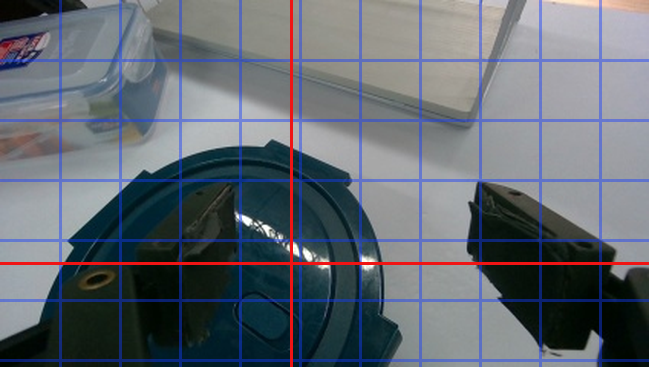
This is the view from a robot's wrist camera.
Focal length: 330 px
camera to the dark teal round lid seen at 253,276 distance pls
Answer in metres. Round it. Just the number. 0.14
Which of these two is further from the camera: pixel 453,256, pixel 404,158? pixel 404,158
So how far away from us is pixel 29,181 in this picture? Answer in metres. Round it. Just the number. 0.28
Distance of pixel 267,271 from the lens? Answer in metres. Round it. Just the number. 0.14
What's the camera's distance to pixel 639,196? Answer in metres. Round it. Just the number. 0.22
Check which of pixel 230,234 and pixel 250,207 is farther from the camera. pixel 250,207
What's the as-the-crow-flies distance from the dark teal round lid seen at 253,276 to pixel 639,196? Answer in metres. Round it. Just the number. 0.25
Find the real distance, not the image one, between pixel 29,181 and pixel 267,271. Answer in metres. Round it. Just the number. 0.27
